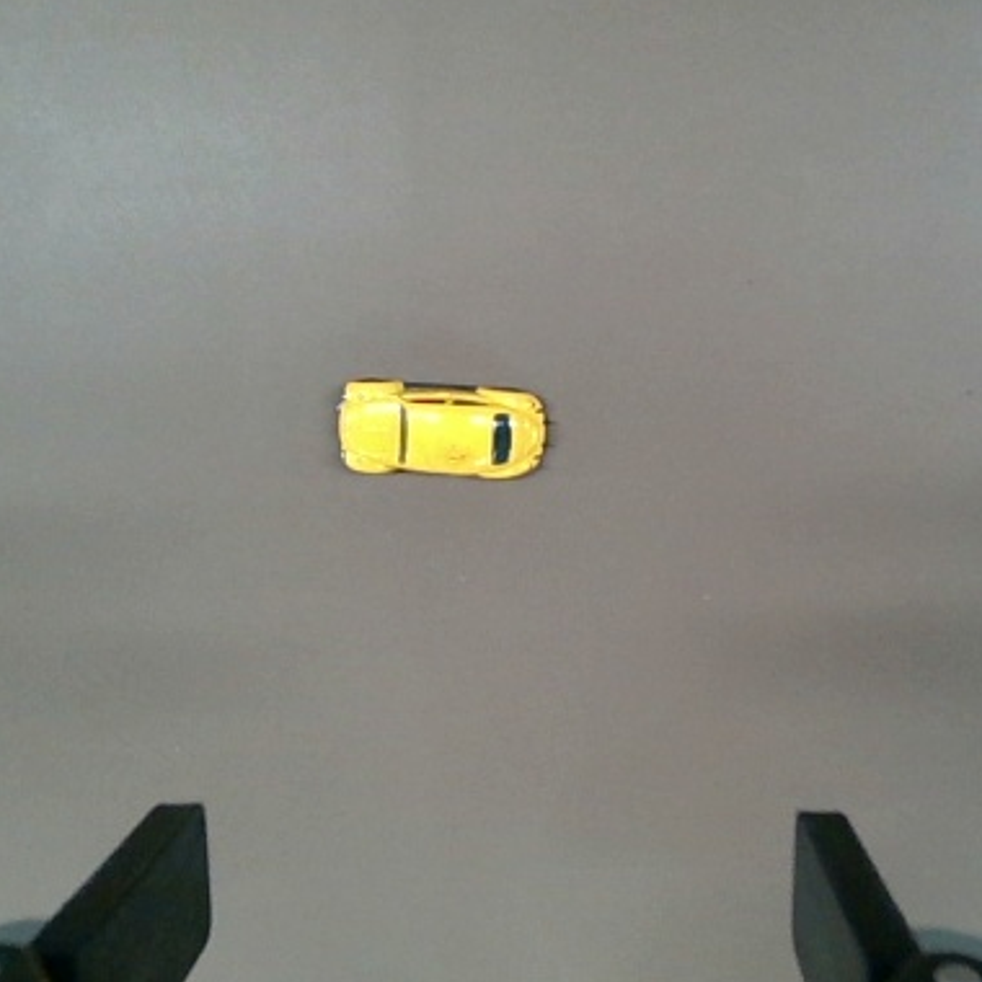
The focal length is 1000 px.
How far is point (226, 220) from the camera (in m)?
0.514
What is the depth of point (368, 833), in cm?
58.2
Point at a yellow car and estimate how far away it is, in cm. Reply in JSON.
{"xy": [479, 432], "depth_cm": 49.8}
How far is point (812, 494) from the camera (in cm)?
53.6
